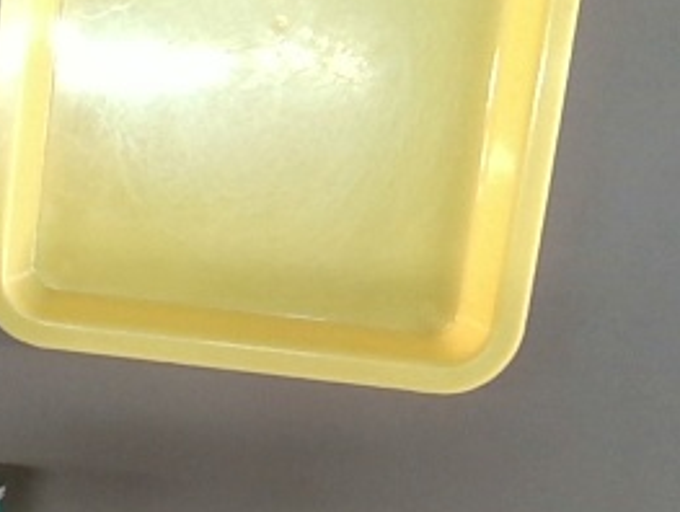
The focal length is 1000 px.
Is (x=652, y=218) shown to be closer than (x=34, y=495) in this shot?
No

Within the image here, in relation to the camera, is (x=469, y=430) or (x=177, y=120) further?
(x=469, y=430)

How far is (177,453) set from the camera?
509mm

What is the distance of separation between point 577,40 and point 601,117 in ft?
0.130

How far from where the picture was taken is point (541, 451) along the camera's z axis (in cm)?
54.1

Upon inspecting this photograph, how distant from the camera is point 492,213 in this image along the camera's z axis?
511mm

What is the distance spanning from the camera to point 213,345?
18.88 inches

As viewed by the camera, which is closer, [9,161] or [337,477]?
[9,161]

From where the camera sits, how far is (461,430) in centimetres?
53.3

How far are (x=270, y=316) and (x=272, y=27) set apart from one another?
14.2 centimetres

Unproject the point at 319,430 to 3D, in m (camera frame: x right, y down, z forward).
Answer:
(-0.012, 0.090, 0.520)

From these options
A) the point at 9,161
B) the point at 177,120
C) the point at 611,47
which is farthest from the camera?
the point at 611,47

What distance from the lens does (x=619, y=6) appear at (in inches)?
20.55

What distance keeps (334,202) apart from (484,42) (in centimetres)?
10.6

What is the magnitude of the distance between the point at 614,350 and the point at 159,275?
23.5 cm

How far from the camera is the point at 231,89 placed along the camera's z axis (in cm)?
49.2

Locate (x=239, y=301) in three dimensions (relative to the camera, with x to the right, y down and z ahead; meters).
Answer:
(-0.052, 0.023, 0.504)

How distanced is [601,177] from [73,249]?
265mm

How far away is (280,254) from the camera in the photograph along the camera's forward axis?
50.5cm

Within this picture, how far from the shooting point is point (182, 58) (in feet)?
1.598

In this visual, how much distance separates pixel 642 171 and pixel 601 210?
1.08 inches

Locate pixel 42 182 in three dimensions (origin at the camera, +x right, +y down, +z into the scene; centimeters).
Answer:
(-14.7, -3.7, 48.0)

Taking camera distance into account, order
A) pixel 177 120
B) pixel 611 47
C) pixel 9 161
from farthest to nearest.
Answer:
pixel 611 47
pixel 177 120
pixel 9 161
